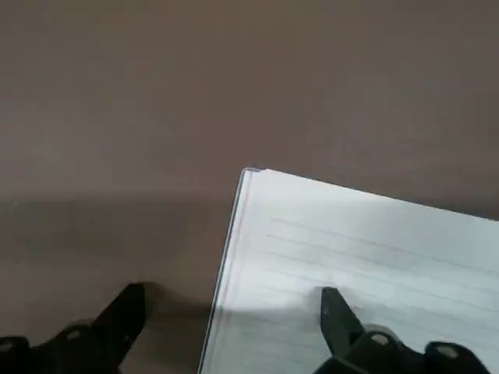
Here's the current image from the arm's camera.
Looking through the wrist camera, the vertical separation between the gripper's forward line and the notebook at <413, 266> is 1.8cm up.
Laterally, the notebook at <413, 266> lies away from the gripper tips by 8.4cm right.
